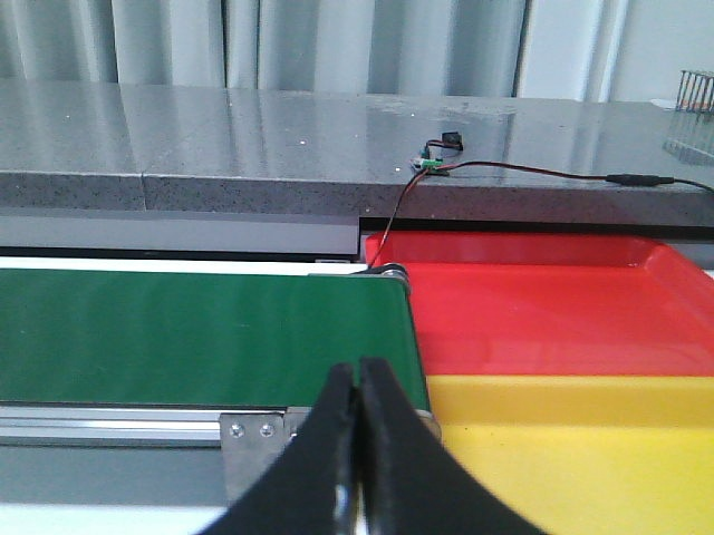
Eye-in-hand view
<question>How big is the sideways gap from the hand to the yellow tray @ <608, 456>, and which way? Report lengths in centimeters.</question>
<answer>right 15.8 cm</answer>
<question>Distance from the jaw tips to the yellow tray @ <608, 456> along the approach axis? Report lengths in centimeters.</question>
<answer>approx. 18.8 cm</answer>
<question>Would the gripper have to move left or right to meet the red tray @ <507, 303>?</question>
<answer>right</answer>
<question>Quick check: fingertips to the red tray @ <507, 303>, along the approach axis, how far? Report lengths in centimeters.</question>
<answer>approx. 38.2 cm</answer>
